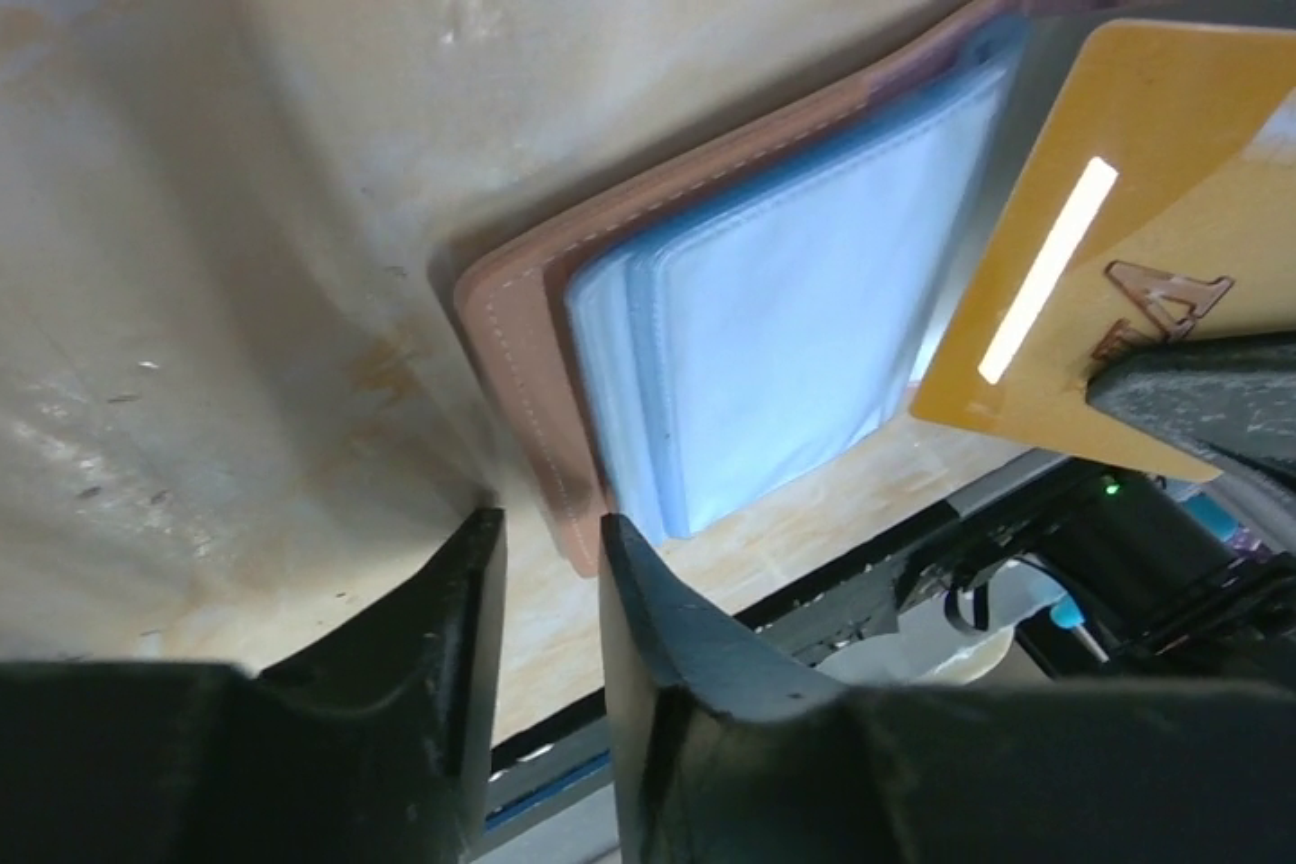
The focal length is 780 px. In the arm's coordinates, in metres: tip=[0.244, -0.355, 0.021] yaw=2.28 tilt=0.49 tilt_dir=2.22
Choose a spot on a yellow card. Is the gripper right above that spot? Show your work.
Yellow card: pixel (1140, 200)
Spot straight below the gripper: (541, 525)
Offset right in the picture ≈ 0.078 m
Offset up in the picture ≈ 0.066 m
Picture right, in the arm's axes = (cos(yaw), sin(yaw)) = (cos(2.28), sin(2.28)) = (-0.651, 0.759)
Picture up, in the arm's axes = (-sin(yaw), cos(yaw)) = (-0.759, -0.651)
Move = offset right × picture right + offset up × picture up = 0.078 × (-0.651, 0.759) + 0.066 × (-0.759, -0.651) = (-0.101, 0.016) m
Target = tip + move = (0.244, -0.355) + (-0.101, 0.016) = (0.143, -0.339) m
Length of the move = √((-0.101)² + 0.016²) = 0.102 m
Lined up (within 0.02 m)? 0.102 ≥ 0.02, so no
